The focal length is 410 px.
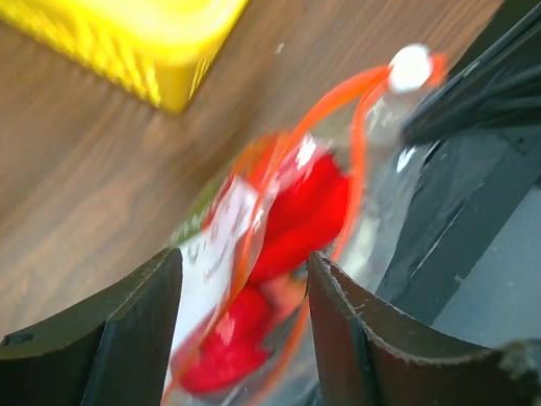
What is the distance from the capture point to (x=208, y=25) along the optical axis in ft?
0.515

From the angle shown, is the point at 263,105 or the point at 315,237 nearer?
the point at 315,237

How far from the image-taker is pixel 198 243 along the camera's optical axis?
22.0cm

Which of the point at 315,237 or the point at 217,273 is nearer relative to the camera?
the point at 217,273

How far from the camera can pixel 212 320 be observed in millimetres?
201

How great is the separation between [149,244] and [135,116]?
12.2 cm

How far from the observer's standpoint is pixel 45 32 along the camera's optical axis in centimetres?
32.6

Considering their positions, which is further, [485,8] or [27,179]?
[485,8]

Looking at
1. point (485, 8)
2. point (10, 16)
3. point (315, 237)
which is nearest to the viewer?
point (315, 237)

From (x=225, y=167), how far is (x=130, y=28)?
0.243m

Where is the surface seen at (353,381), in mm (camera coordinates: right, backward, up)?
(15, -76, -33)

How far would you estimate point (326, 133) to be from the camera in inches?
7.48

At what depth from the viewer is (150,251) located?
37.8 cm

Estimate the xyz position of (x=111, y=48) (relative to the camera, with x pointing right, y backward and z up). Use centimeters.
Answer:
(-10.0, -25.0, 9.7)

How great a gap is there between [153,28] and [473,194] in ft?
1.309

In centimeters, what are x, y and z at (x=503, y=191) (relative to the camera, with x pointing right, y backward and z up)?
(25.9, -45.1, 1.3)

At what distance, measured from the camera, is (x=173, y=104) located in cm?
35.0

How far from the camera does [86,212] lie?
1.208ft

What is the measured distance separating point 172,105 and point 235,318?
0.204 metres

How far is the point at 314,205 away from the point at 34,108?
0.966ft

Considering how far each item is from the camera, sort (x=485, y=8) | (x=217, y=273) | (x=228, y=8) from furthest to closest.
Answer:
(x=485, y=8) > (x=217, y=273) > (x=228, y=8)

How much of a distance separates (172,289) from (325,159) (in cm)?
9.9

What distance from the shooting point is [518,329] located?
0.444 meters
